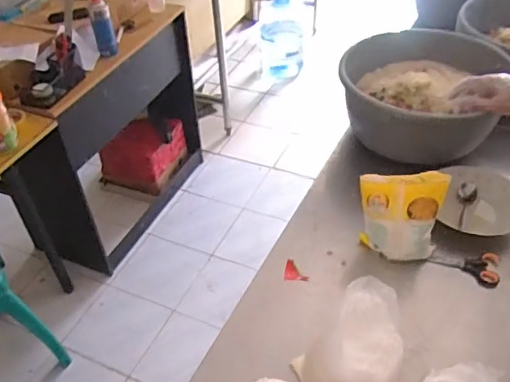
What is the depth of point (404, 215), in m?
0.889
